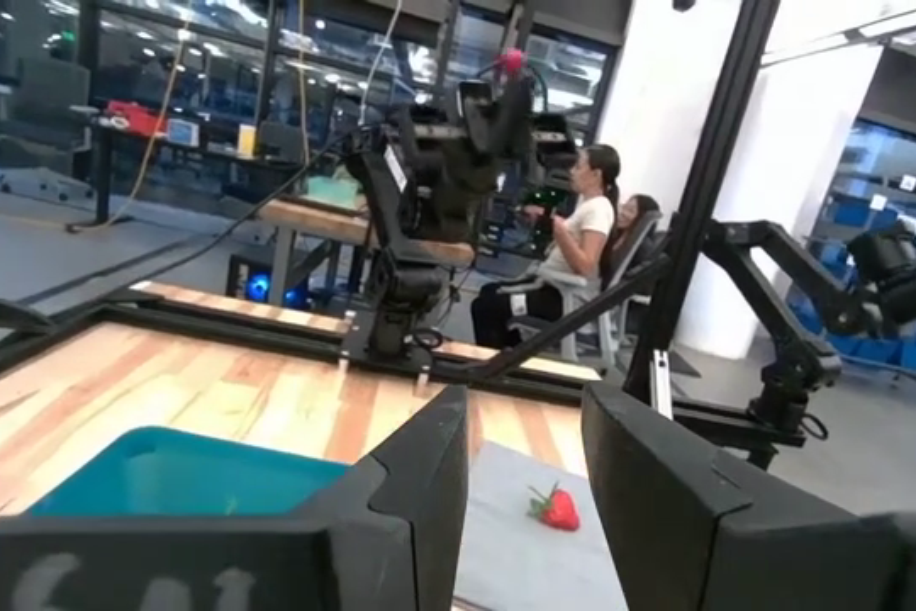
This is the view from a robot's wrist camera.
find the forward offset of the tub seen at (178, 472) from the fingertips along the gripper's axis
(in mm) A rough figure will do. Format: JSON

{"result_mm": 234}

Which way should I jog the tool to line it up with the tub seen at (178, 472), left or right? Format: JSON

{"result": "left"}

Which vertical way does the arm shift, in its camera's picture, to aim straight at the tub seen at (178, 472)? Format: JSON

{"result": "down"}

